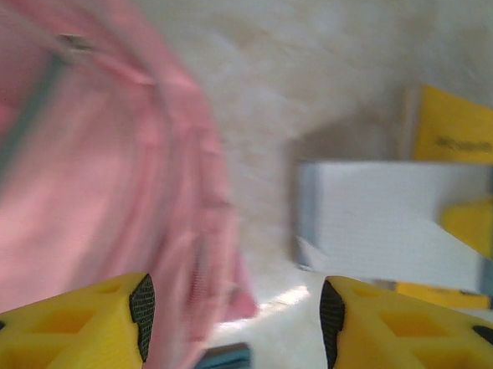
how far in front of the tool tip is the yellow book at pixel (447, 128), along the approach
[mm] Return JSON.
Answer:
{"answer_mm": 237}
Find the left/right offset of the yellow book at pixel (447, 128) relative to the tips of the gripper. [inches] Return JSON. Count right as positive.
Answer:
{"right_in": 8.1}
